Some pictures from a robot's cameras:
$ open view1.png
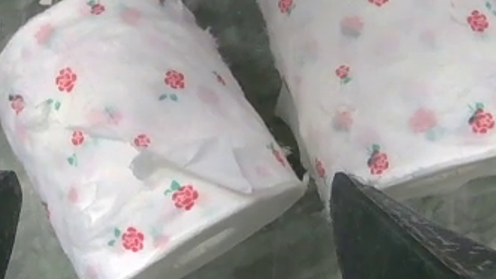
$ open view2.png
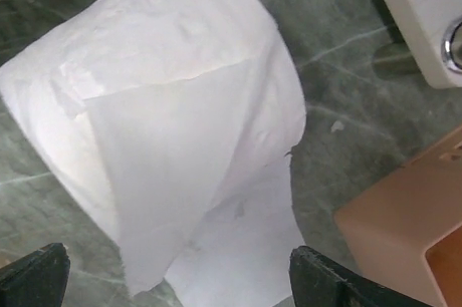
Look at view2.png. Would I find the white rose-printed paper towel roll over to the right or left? left
